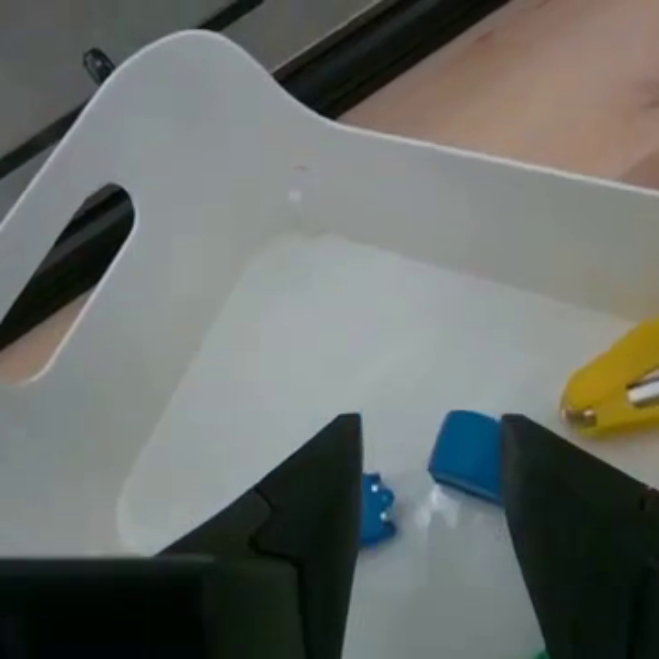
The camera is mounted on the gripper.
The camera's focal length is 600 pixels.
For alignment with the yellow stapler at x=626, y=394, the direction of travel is right.
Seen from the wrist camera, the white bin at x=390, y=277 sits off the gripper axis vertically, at 0.6 cm up.
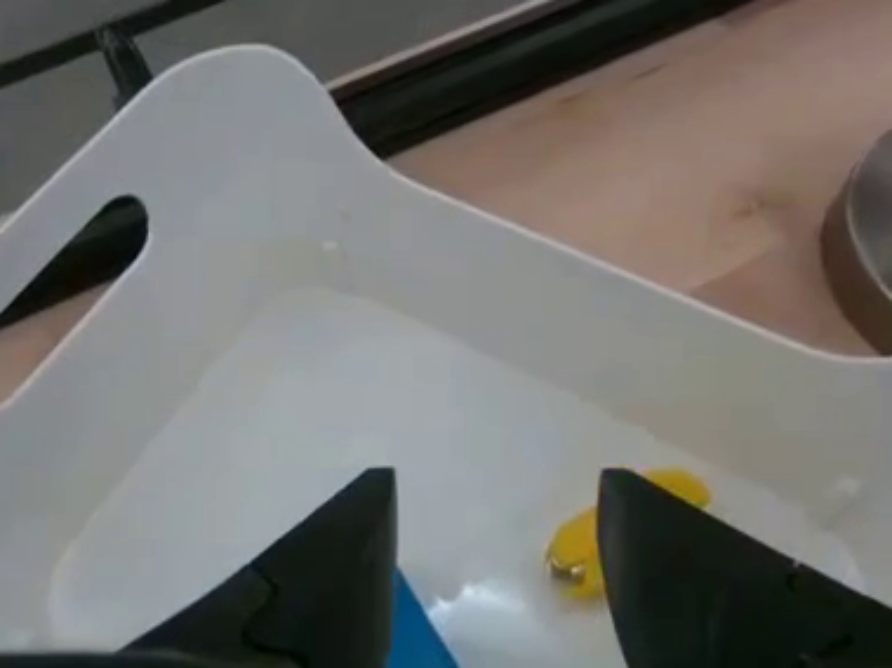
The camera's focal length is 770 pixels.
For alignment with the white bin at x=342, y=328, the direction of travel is left.
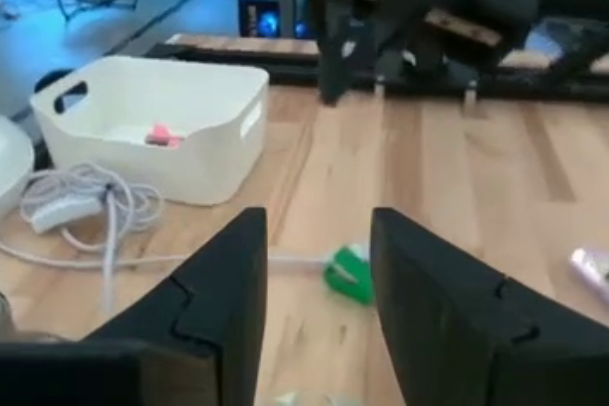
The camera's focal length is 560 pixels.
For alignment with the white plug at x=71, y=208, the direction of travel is left.
